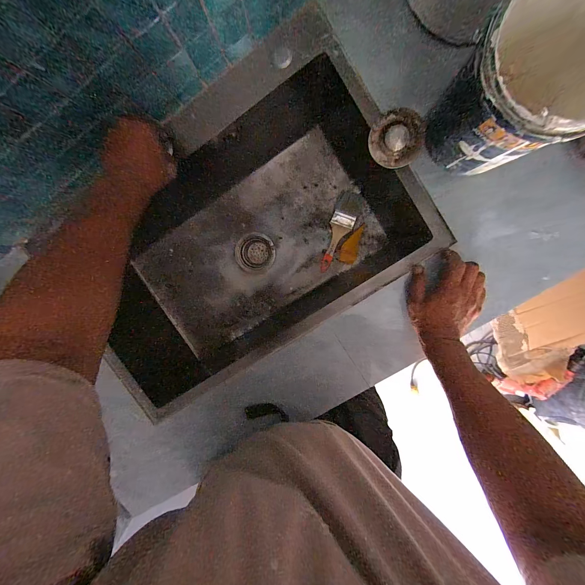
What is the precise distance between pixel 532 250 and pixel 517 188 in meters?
0.11

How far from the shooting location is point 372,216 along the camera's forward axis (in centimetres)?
61.8

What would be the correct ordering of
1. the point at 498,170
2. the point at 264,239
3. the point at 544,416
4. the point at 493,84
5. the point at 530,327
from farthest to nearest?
the point at 544,416 > the point at 530,327 > the point at 264,239 > the point at 498,170 > the point at 493,84

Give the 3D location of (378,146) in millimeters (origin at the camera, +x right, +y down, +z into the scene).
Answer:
(139, -236, 413)

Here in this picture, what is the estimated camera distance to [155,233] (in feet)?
1.91

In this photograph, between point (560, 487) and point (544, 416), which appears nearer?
point (560, 487)

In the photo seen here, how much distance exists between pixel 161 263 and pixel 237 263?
0.584ft

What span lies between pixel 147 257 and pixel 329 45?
526mm

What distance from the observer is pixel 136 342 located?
1.817 ft

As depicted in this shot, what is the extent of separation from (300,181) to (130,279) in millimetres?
455

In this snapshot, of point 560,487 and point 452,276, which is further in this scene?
point 452,276

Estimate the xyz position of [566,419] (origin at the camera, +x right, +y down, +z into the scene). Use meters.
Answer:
(1.264, 0.587, 1.178)

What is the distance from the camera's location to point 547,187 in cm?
38.1

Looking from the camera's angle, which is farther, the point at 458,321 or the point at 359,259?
the point at 359,259

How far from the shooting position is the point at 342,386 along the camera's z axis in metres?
0.47

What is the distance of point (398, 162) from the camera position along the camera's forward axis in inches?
16.25

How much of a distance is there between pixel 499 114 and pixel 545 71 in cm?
14.7

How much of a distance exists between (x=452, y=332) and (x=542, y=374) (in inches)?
38.85

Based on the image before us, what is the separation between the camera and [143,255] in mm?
570

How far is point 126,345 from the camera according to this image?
21.07 inches

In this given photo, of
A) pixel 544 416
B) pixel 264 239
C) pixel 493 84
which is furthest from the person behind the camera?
pixel 544 416

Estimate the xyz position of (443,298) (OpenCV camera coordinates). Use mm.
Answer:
(241, 10, 408)

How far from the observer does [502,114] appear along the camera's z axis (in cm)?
25.6
